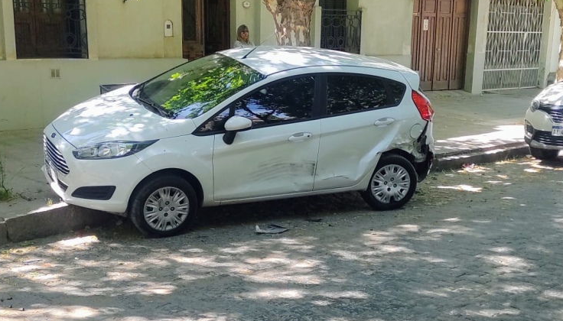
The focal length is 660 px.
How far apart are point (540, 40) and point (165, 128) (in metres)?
16.6

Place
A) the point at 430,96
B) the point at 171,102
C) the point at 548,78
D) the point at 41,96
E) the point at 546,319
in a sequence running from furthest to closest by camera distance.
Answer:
the point at 548,78 > the point at 430,96 > the point at 41,96 > the point at 171,102 > the point at 546,319

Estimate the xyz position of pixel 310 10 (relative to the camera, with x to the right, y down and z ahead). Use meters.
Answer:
(0.40, -2.11, 9.28)

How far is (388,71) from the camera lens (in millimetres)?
7468

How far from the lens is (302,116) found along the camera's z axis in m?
6.85

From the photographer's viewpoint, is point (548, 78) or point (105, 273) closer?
point (105, 273)

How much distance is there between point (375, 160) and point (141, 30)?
637 cm

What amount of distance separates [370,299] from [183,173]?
2254 millimetres

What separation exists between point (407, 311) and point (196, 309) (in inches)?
58.2

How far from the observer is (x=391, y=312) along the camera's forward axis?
4666 mm

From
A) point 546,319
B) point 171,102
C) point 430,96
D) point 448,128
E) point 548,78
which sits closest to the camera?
point 546,319

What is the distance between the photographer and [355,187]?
7.26m

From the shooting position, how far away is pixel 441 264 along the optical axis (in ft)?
18.7

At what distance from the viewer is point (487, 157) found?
10680mm

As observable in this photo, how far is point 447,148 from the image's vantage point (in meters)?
10.6

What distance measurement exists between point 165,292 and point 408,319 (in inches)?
70.1

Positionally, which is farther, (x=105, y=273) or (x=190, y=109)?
(x=190, y=109)

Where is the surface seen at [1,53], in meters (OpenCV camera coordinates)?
(-4.53, -1.74, 10.50)

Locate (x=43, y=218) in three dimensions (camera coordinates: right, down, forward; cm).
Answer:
(-230, 57, 628)

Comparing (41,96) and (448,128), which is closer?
(41,96)

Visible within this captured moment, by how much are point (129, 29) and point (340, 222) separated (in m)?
6.51

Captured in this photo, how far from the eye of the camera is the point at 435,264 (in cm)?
571

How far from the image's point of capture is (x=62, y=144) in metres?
6.09
